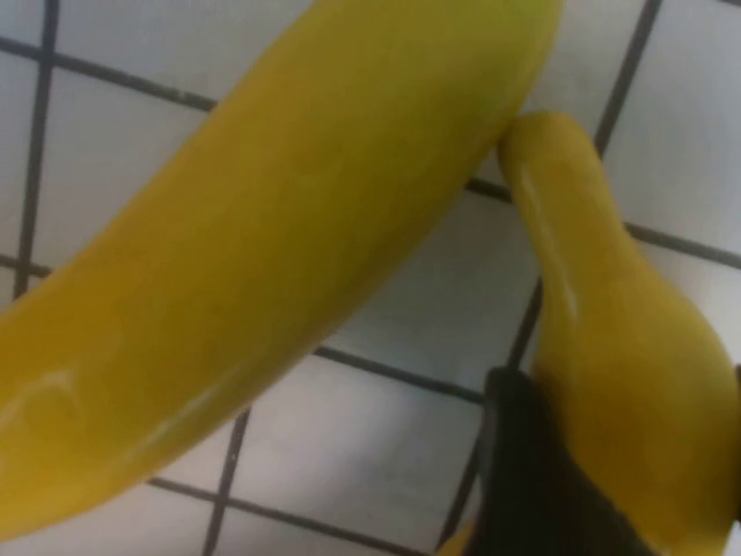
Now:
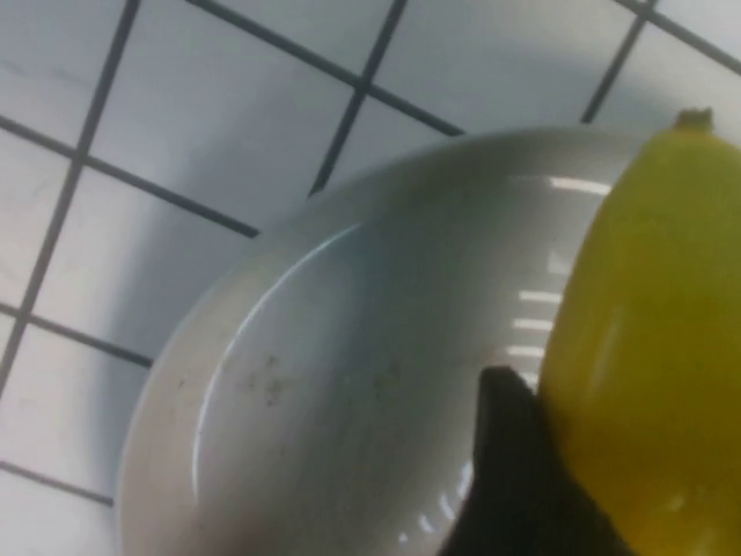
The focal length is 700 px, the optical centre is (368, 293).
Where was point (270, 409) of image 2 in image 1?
out of view
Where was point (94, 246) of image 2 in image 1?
out of view
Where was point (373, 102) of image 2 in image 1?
out of view
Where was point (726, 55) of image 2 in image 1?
out of view
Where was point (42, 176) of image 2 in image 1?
out of view
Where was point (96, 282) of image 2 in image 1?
out of view
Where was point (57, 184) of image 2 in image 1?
out of view
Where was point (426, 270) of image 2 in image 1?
out of view
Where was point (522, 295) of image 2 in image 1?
out of view
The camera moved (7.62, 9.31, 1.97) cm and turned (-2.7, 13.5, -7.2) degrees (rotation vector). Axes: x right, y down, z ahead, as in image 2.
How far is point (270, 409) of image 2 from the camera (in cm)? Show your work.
Match in image 1: out of view, so can't triangulate
Estimated depth ≈ 17.4 cm
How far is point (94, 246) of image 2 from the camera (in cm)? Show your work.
Match in image 1: out of view, so can't triangulate
Estimated depth ≈ 16.0 cm
